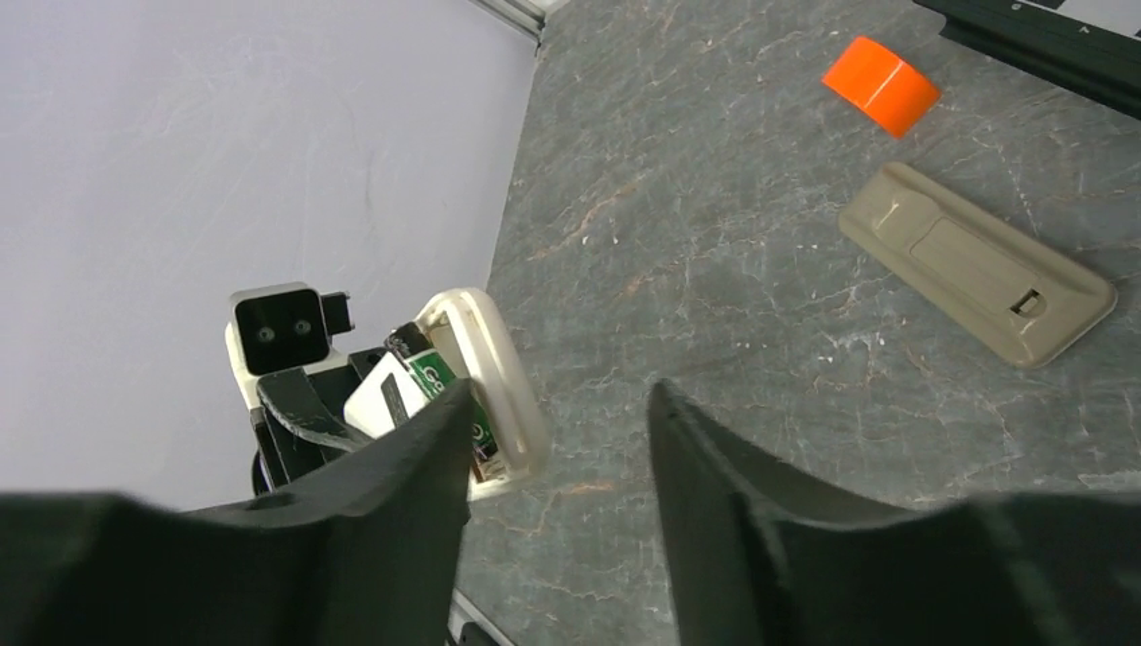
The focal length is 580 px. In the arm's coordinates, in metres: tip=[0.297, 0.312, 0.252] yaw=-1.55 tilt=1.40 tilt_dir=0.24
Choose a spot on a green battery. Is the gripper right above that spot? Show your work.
Green battery: at (409, 343)
Where the gripper would land: (561, 390)
Error right in the picture ≈ -0.028 m
Error up in the picture ≈ 0.014 m
Picture right, in the arm's axes = (cos(yaw), sin(yaw)) = (cos(-1.55), sin(-1.55)) = (0.021, -1.000)
Picture up, in the arm's axes = (-sin(yaw), cos(yaw)) = (1.000, 0.021)
Move = error right × picture right + error up × picture up = -0.028 × (0.021, -1.000) + 0.014 × (1.000, 0.021) = (0.013, 0.028) m
Target = tip + move = (0.297, 0.312) + (0.013, 0.028) = (0.310, 0.340) m
Distance to move = √(0.013² + 0.028²) = 0.031 m
Lined up (within 0.02 m)? 0.031 ≥ 0.02, so no
